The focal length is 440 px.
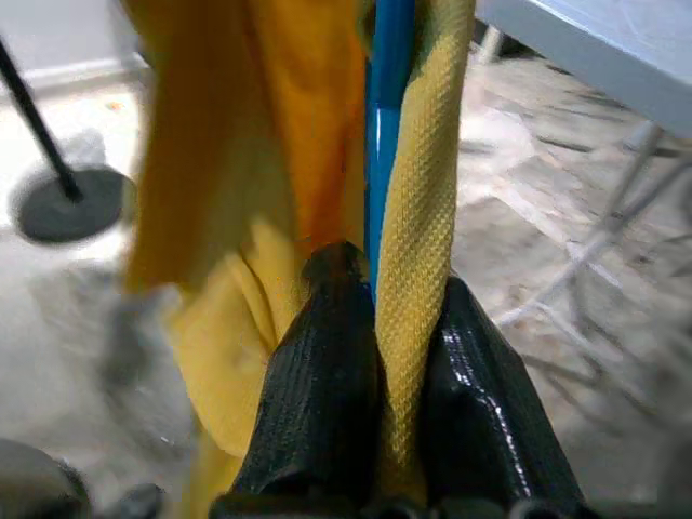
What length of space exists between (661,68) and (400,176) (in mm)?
463

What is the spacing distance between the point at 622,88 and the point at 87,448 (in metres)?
1.004

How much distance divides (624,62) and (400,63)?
1.515 feet

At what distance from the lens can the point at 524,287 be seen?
3.566 feet

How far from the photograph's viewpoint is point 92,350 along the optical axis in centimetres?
90.8

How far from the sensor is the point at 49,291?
973 mm

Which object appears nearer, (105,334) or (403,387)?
(403,387)

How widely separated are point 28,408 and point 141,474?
0.264 meters

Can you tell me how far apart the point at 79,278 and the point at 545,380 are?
106.0 centimetres

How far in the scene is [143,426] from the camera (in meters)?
0.844

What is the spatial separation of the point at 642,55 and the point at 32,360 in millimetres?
1111

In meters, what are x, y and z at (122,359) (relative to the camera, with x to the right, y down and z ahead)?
(-0.462, 0.217, 0.904)

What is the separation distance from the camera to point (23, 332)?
36.11 inches

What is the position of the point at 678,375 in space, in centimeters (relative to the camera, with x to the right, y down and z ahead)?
(72.1, 26.1, 94.2)

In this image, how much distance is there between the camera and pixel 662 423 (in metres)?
0.885

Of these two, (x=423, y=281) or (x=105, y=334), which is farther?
(x=105, y=334)

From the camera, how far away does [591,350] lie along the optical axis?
3.019 ft

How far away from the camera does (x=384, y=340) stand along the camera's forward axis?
0.063 meters

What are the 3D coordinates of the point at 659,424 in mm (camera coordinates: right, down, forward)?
(637, 343, 883)

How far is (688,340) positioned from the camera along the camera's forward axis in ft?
3.284

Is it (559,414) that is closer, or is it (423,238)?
(423,238)
